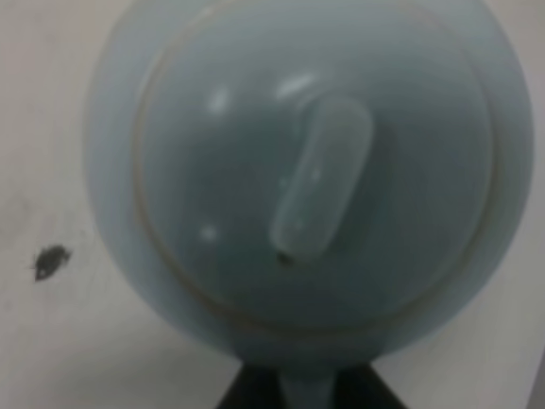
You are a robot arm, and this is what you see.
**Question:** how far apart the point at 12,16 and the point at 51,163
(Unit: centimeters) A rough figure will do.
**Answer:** 4 cm

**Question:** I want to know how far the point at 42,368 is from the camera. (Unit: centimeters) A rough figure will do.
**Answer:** 18 cm

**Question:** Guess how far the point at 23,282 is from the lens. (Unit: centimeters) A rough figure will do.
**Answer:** 17 cm

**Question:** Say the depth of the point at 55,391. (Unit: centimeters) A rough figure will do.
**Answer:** 19 cm

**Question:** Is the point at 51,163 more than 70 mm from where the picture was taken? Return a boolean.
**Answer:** True

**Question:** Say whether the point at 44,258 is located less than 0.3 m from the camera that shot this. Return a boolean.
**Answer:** True

